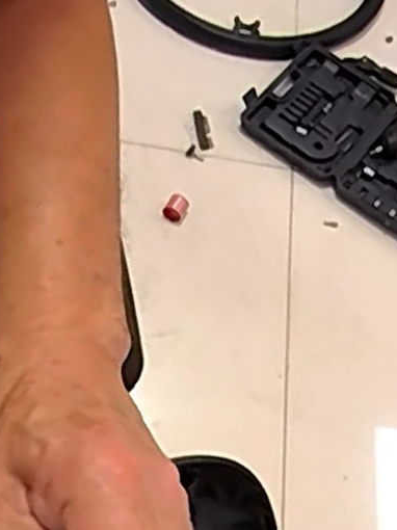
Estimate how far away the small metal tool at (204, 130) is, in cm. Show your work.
Opposite edges: (198, 109), (206, 150)
True size across the line of sight ≈ 7.0 cm
Apparent size = √((206 - 198)² + (150 - 109)²) = 42 px
Focal length ≈ 760 px
Depth = focal length × true size / apparent size = 760 × 7.0 / 42 = 126.7 cm
